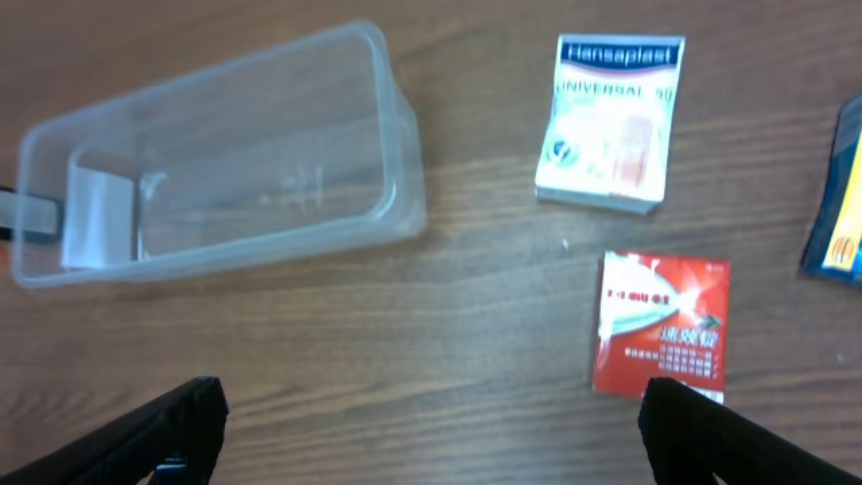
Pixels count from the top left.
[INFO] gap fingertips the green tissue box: Not visible.
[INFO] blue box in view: Yes.
